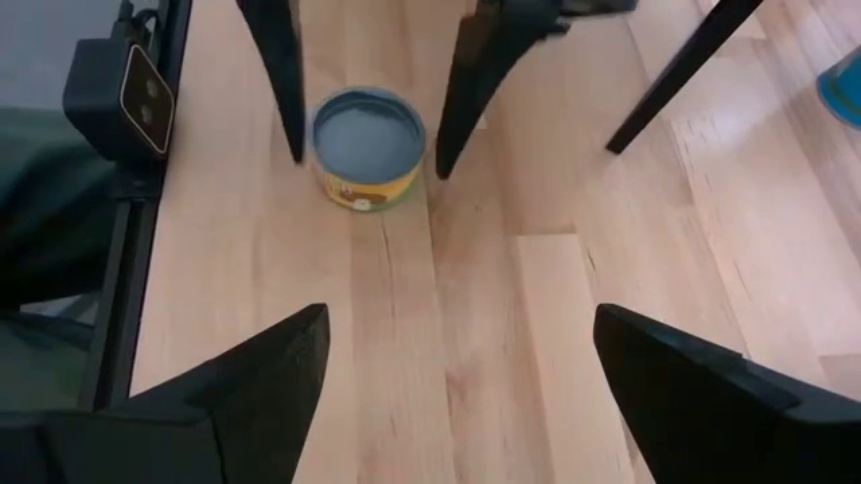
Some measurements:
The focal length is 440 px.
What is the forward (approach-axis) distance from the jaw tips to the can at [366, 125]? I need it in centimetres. Approx. 15 centimetres
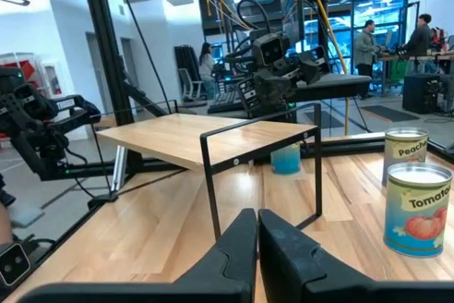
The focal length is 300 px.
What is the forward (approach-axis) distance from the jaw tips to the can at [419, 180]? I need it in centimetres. Approx. 22 centimetres
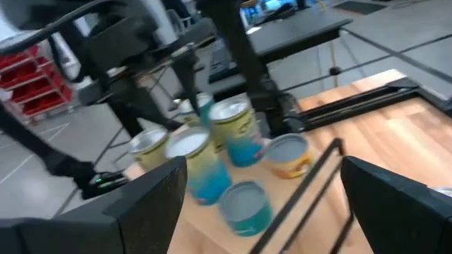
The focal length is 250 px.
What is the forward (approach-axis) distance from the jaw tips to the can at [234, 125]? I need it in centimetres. Approx. 26 centimetres
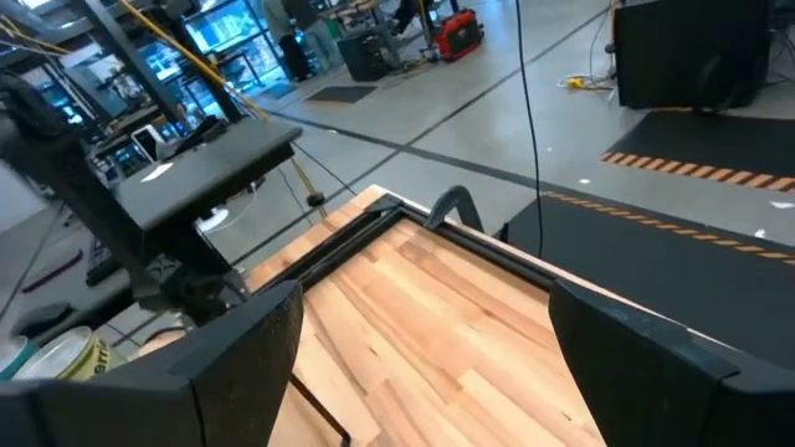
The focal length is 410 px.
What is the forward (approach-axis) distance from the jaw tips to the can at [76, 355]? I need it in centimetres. Approx. 17 centimetres
